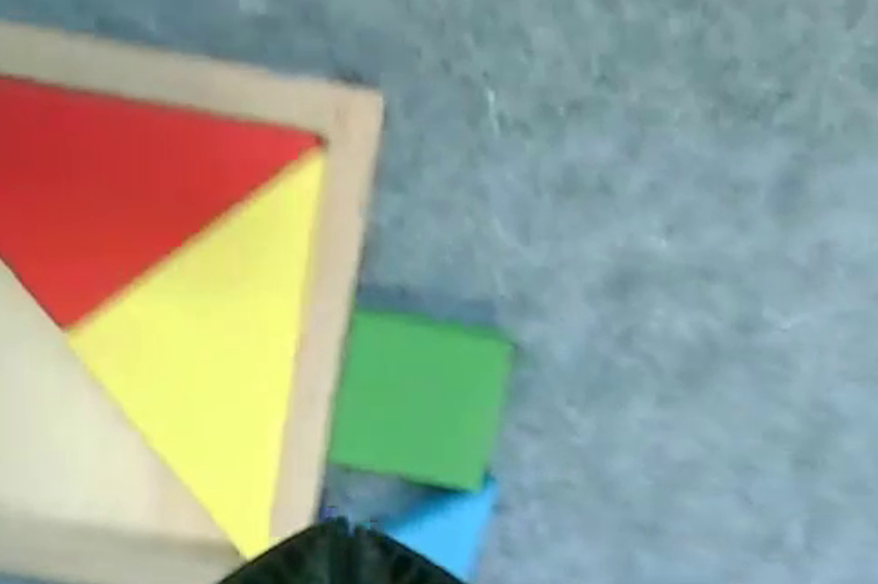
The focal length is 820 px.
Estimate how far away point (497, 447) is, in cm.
19.2
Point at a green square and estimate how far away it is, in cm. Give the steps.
Location: (423, 381)
Edges: (339, 383), (499, 415)
Size in pixels = sqrt((499 - 339)**2 + (415 - 383)**2) = 163 px
True size ~ 3.6 cm
Distance from the camera = focal length * true size / size in pixels = 820 * 3.6 / 163 = 18.1 cm
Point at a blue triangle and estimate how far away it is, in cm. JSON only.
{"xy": [443, 528], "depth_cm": 18.7}
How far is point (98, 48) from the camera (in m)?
0.161
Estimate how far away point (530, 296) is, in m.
0.182
